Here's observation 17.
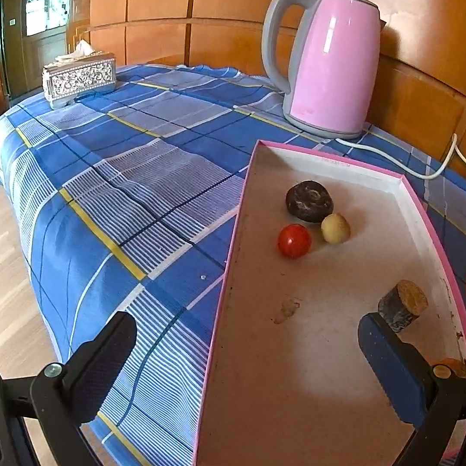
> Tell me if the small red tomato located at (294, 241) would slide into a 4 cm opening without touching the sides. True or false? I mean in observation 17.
true
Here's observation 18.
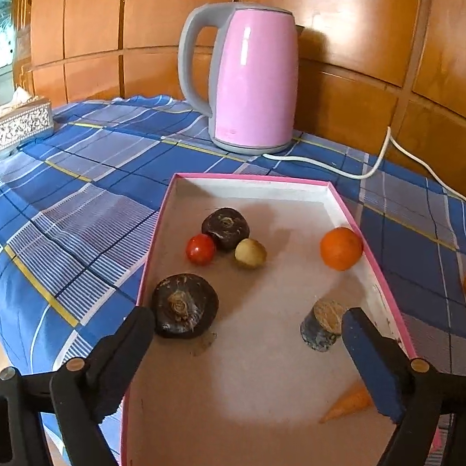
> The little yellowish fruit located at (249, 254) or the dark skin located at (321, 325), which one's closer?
the dark skin
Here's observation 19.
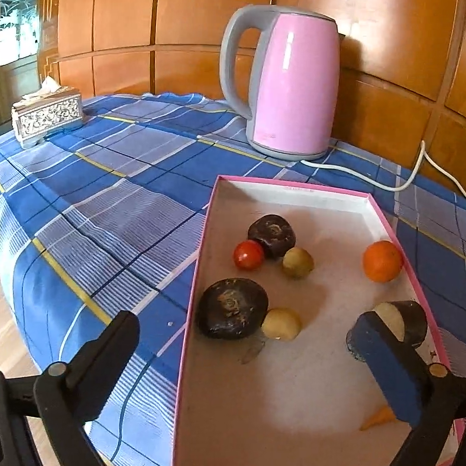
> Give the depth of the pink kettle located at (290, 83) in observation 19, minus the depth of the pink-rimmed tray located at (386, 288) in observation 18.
14.2 cm
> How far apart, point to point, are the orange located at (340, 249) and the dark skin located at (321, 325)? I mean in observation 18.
8.1 cm
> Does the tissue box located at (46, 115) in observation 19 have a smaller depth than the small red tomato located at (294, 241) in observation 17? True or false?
false
